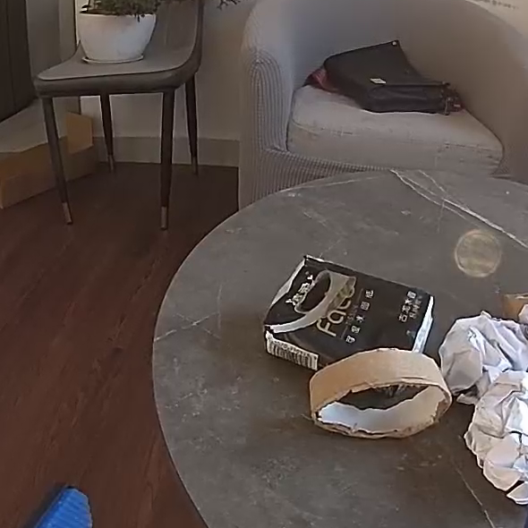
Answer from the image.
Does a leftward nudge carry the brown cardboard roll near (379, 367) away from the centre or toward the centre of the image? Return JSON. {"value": "toward the centre"}
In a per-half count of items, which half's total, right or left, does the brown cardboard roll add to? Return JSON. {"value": "right"}
